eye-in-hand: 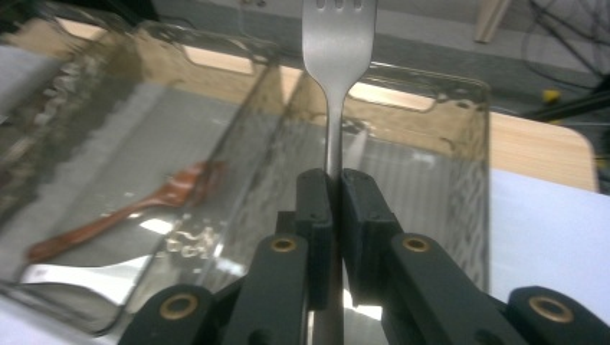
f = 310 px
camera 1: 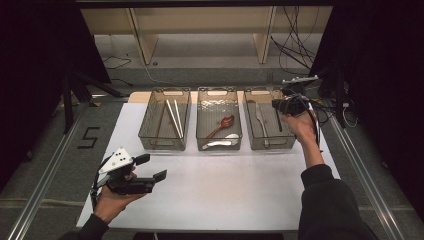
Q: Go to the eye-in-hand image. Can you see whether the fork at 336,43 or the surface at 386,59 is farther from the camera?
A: the surface at 386,59
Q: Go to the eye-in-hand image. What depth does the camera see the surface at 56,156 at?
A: 26.8 centimeters
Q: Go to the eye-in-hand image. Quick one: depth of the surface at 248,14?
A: 155.1 centimeters
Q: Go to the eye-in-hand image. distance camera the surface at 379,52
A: 146.0 centimeters
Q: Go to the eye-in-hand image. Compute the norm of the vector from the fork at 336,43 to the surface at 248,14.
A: 166.5 centimeters
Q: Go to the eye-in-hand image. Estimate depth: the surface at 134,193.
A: 29.9 centimeters
